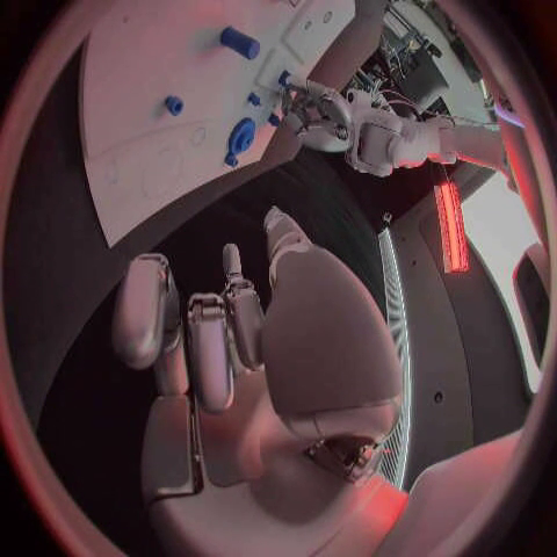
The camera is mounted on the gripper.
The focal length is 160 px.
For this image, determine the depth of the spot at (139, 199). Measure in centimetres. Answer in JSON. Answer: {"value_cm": 14.6}
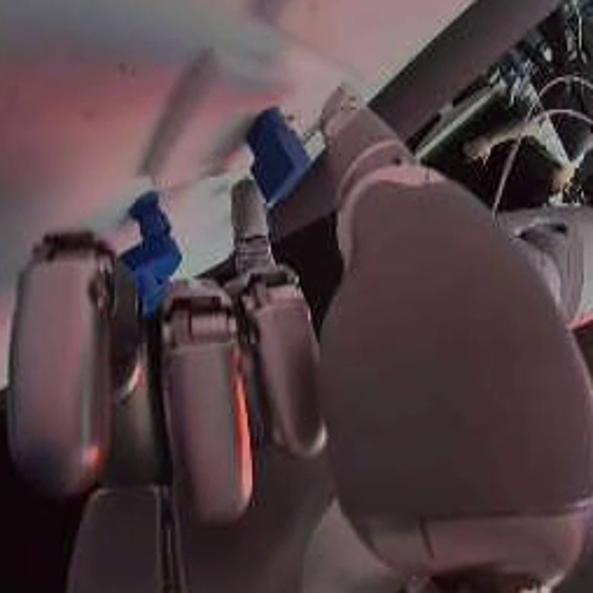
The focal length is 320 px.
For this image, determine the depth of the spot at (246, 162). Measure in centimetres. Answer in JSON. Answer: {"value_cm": 15.2}
